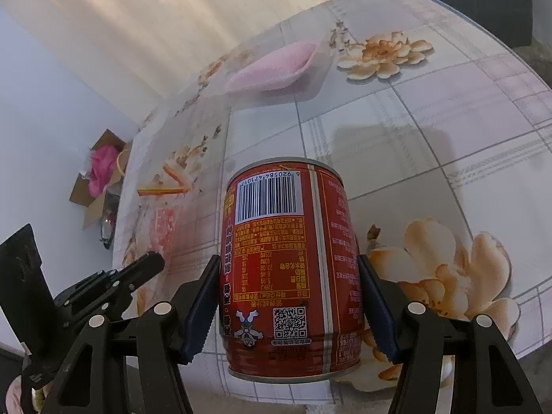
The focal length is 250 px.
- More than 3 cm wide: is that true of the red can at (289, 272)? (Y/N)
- Y
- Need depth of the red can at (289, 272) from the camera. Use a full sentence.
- In camera coordinates, the red can at (289, 272) has a depth of 85 mm.
